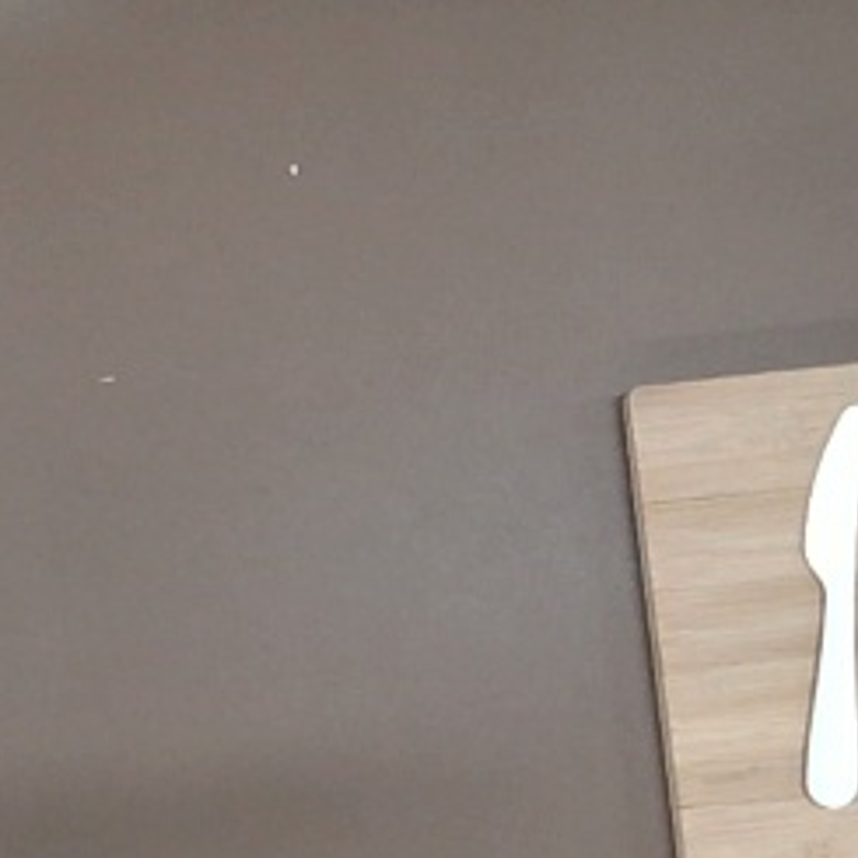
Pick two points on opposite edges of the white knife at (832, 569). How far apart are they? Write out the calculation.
Actual size ≈ 16.4 cm
Opposite edges: (828, 807), (836, 425)
Size in pixels = √((836 - 828)² + (807 - 425)²) = 382 px
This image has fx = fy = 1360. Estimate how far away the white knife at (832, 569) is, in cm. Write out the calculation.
Distance = focal length · actual size / size in pixels = 1360 · 16.4 / 382 = 58.4 cm
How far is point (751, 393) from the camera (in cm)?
59.0
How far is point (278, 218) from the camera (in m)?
0.61
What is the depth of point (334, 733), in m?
0.60
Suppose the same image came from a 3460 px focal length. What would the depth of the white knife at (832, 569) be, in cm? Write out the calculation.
Distance = focal length · actual size / size in pixels = 3460 · 16.4 / 382 = 148.5 cm
